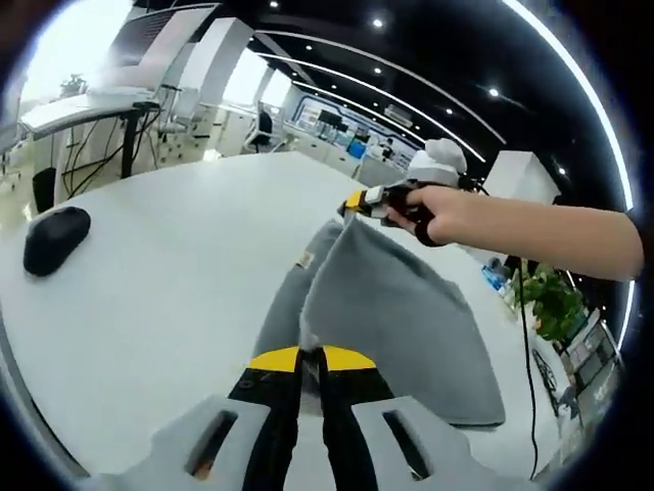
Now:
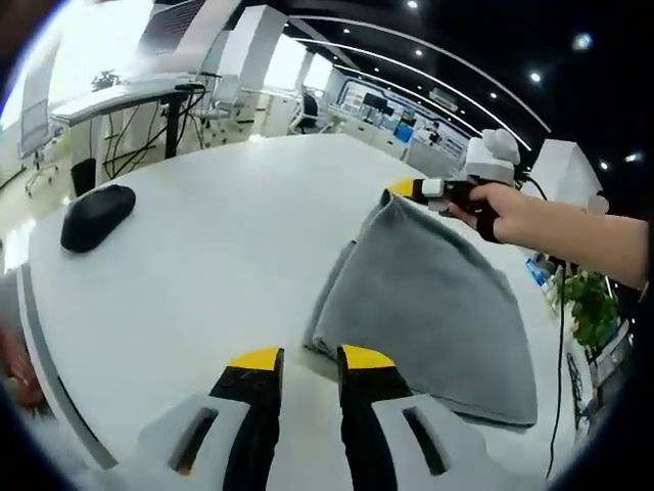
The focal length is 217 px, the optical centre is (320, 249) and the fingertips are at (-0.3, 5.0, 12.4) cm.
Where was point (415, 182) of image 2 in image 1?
[361, 194]
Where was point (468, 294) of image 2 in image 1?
[417, 305]
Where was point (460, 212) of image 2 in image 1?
[399, 217]
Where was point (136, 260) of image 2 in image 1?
[95, 283]
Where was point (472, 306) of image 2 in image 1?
[422, 316]
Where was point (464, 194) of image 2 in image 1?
[401, 198]
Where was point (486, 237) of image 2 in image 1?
[425, 242]
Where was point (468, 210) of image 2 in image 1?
[407, 215]
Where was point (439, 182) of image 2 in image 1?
[379, 189]
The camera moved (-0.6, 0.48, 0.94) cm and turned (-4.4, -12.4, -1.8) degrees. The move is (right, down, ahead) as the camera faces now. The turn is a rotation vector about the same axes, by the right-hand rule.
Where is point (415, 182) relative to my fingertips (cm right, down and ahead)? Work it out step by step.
Match in image 1: (361, 194)
Lens distortion: small
Corrected for the turn = (361, 194) rotated by (4.4, 12.4, 1.8) degrees = (416, 173)
Parallax in y = 173 − 182 = -9 px, too small to triangulate
Depth by eye ≈ 28.3 cm
Right of the camera ≈ 13.9 cm
Down from the camera ≈ -9.8 cm
From the fingertips = (right, down, depth) − fingertips = (13.9, -9.8, 28.3) − (-0.3, 5.0, 12.4) = (14.2, -14.8, 15.9) cm
Between the fingers? no
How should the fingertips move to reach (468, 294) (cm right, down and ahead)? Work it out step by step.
Match in image 1: (417, 305)
Lens distortion: too large to triangulate
Depth by eye ≈ 26.7 cm
Right of the camera ≈ 22.5 cm
Down from the camera ≈ 6.7 cm
From the fingertips = (right, down, depth) − fingertips = (22.5, 6.7, 26.7) − (-0.3, 5.0, 12.4) = (22.8, 1.7, 14.3) cm
Between the fingers? no
